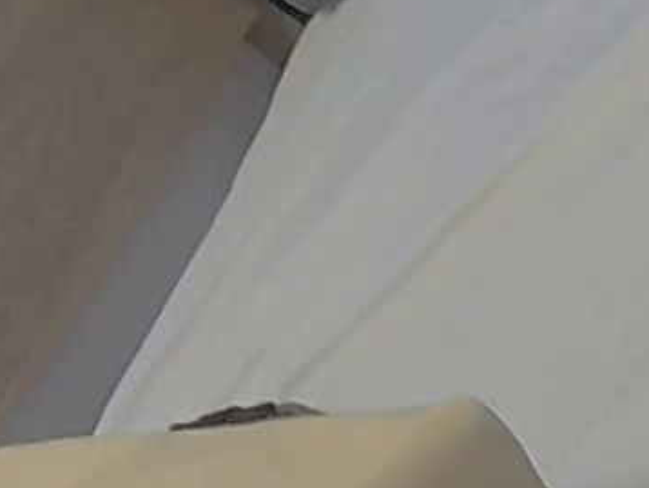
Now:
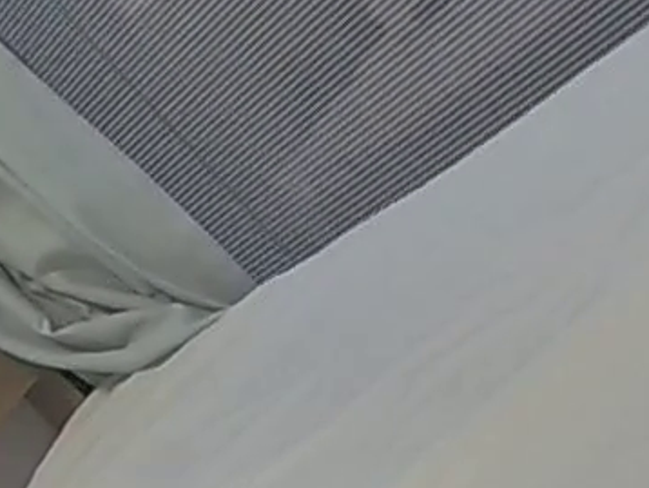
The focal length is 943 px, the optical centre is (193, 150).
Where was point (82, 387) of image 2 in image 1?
[301, 14]
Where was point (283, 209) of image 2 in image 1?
out of view
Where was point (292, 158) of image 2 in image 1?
out of view
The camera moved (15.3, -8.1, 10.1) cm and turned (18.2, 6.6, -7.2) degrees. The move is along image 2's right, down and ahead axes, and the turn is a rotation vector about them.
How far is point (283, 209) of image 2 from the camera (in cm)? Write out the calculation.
In image 1: out of view, so can't triangulate
Depth ≈ 129.6 cm
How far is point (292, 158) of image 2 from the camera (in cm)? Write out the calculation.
In image 1: out of view, so can't triangulate
Depth ≈ 126.3 cm
